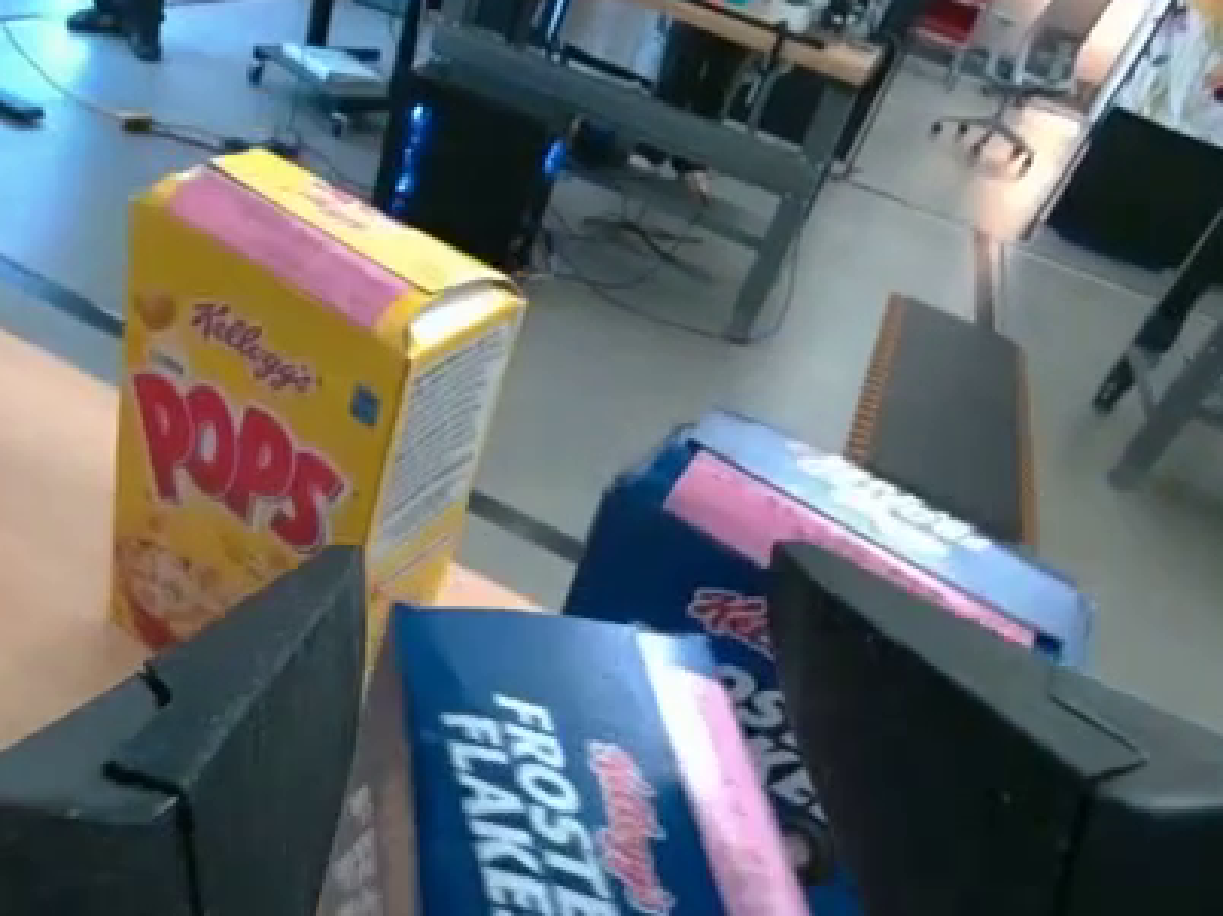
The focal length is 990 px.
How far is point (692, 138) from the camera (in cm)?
283.3
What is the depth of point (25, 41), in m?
3.463
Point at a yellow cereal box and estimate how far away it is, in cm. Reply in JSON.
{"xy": [317, 324], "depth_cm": 18.2}
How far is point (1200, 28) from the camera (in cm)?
360.0
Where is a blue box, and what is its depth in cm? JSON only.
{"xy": [734, 491], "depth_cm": 15.1}
